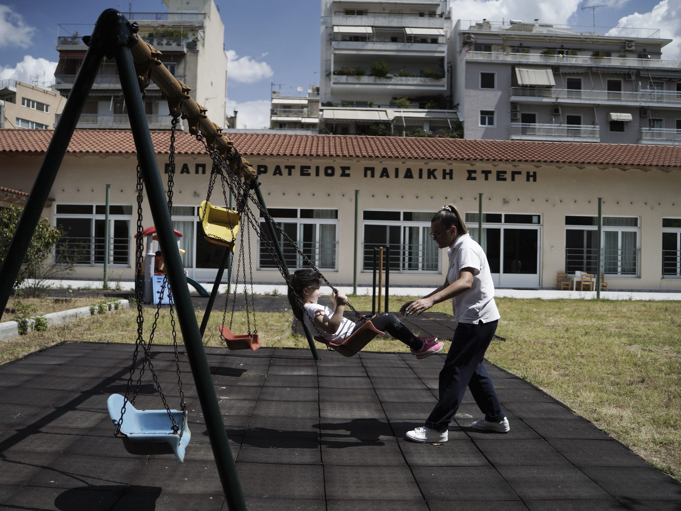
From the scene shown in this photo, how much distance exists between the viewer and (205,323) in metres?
6.14

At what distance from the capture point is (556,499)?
2.83 metres

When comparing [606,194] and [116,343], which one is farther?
[606,194]

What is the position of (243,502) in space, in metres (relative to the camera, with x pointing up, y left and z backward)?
(-1.05, 0.41, -2.26)

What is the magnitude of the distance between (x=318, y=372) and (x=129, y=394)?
1958 mm

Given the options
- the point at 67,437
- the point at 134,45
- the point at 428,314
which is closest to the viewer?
the point at 134,45

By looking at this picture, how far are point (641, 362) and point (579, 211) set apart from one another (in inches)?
517

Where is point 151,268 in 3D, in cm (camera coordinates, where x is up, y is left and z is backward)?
(-30, 427, -1192)

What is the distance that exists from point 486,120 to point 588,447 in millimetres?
37794

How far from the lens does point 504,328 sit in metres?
9.16

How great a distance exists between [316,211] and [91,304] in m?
9.13

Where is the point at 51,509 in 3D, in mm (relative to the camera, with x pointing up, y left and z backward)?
(-1220, 1388, -2524)

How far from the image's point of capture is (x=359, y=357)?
21.5 ft

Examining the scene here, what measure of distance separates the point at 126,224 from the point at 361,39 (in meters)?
34.8

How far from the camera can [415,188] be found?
1810 centimetres

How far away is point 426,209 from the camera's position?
1814cm

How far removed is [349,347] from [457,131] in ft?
126

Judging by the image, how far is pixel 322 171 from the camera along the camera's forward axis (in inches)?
706

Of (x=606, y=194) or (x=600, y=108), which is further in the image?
(x=600, y=108)

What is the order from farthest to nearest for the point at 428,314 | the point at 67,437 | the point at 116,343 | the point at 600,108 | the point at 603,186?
the point at 600,108
the point at 603,186
the point at 428,314
the point at 116,343
the point at 67,437

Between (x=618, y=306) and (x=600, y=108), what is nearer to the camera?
(x=618, y=306)

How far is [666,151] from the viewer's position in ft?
65.6

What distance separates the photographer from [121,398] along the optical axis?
9.97 feet
